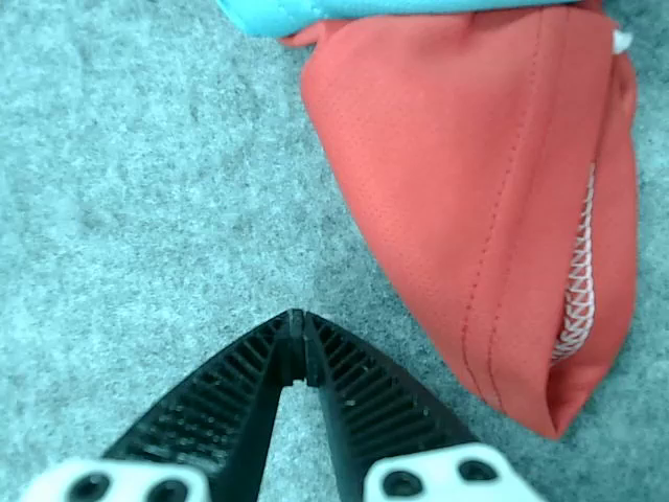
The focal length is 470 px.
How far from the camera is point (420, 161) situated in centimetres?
11.0

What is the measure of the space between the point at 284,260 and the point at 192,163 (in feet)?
0.142

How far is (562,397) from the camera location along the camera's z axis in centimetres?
12.0

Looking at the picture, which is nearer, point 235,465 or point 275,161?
point 235,465

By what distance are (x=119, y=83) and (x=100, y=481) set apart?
127 millimetres

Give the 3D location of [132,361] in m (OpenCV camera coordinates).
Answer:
(-0.059, 0.036, 0.148)

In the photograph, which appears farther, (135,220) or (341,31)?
(135,220)

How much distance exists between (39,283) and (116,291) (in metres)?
0.028

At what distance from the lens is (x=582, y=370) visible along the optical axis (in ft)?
0.389

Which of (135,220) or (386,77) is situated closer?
(386,77)

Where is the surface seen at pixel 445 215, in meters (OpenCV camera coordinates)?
(0.028, -0.006, 0.108)

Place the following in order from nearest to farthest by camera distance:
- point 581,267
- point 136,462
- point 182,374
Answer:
point 136,462 → point 581,267 → point 182,374

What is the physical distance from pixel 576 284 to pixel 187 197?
11.1cm

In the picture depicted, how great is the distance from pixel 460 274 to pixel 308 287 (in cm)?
4.9

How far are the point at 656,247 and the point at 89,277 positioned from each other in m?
0.167

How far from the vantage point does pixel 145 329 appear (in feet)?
0.486

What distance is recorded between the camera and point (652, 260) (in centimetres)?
12.8

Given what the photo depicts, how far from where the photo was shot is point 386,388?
98 millimetres

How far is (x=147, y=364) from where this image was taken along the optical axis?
0.482 ft

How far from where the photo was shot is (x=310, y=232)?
0.469 ft

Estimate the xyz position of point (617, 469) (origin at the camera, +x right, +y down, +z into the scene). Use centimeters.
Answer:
(7.8, 5.9, 12.5)

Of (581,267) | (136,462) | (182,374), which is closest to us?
(136,462)

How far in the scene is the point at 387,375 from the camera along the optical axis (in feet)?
0.329
